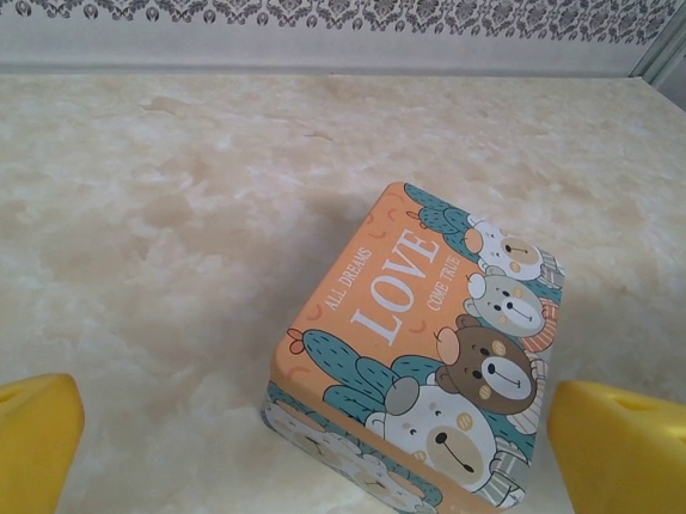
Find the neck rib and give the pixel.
No neck rib in view
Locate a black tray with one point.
Can't see any black tray
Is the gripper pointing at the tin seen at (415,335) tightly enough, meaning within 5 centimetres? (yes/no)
No
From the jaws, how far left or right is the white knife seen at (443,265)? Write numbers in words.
Not visible
